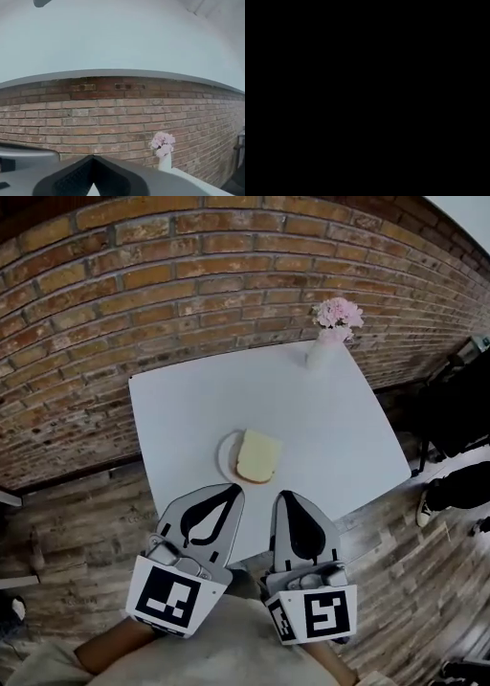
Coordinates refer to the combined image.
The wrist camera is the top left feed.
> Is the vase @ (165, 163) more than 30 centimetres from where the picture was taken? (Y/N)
Y
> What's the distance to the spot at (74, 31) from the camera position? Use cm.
54.5
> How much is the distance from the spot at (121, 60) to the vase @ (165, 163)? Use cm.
63.7
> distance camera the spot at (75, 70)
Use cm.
47.2
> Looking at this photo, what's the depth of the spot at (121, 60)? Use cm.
55.6
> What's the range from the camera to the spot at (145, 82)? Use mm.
717
